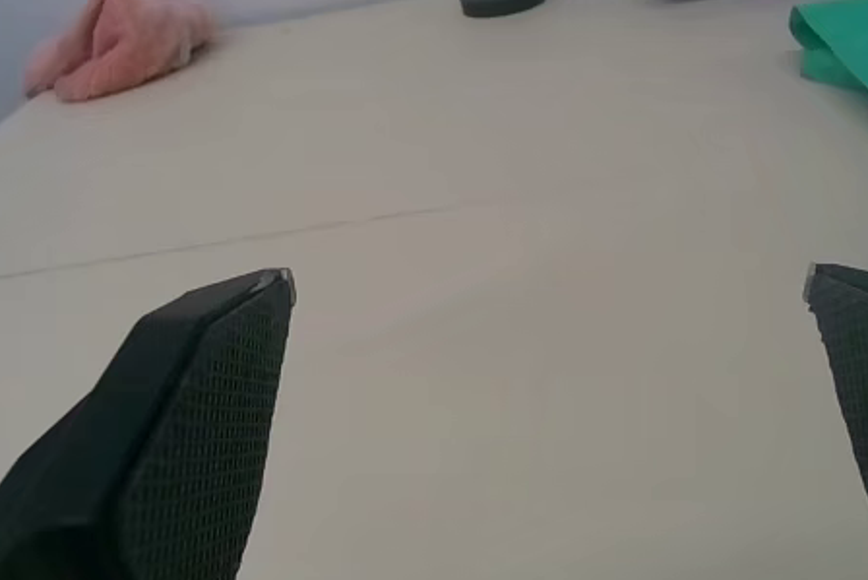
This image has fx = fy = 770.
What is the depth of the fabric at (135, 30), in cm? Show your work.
True size ≈ 14.5 cm
Edge pixels: (25, 76), (199, 4)
Size in pixels = √((199 - 25)² + (76 - 4)²) = 188 px
Depth = focal length × true size / size in pixels = 770 × 14.5 / 188 = 59.4 cm
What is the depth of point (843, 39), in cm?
33.4
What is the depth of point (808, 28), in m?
0.359
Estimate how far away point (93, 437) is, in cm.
6.3
